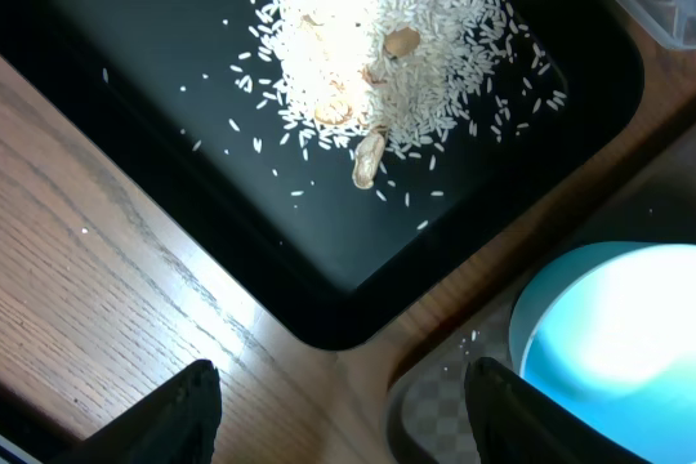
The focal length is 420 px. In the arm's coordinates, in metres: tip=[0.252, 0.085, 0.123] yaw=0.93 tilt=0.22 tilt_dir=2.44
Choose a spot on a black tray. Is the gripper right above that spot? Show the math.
Black tray: at (334, 262)
Where the gripper would land: (335, 239)
Offset right in the image: about 0.000 m
Offset up in the image: about -0.013 m
Image right, in the arm's axes = (cos(yaw), sin(yaw)) = (cos(0.93), sin(0.93)) = (0.598, 0.802)
Image up, in the arm's axes = (-sin(yaw), cos(yaw)) = (-0.802, 0.598)
Move = offset right * image right + offset up * image up = 0.000 * (0.598, 0.802) + (-0.013) * (-0.802, 0.598) = (0.010, -0.008) m
Goal = tip + move = (0.252, 0.085) + (0.010, -0.008) = (0.262, 0.077) m
Distance to move = sqrt(0.010^2 + (-0.008)^2) = 0.013 m
Lined up (within 0.02 m)? 0.013 < 0.02, so yes
